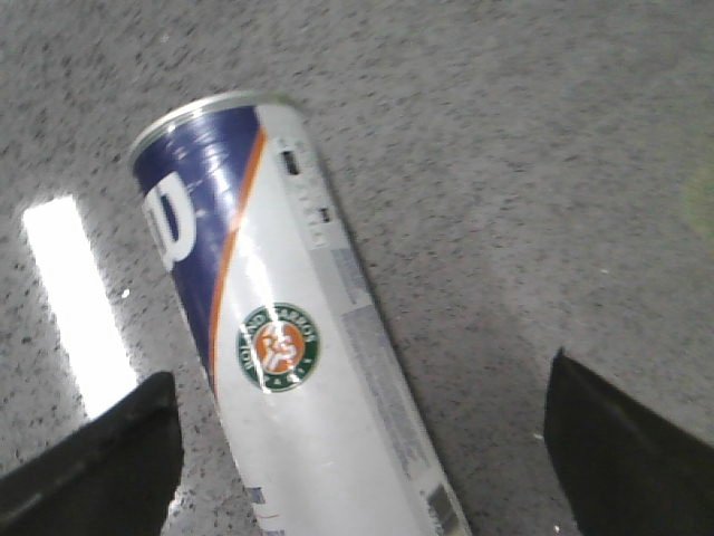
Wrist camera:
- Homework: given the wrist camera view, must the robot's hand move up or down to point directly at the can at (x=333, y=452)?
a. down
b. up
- a.
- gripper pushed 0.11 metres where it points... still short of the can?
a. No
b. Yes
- a.
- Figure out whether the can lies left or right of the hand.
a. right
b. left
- b.
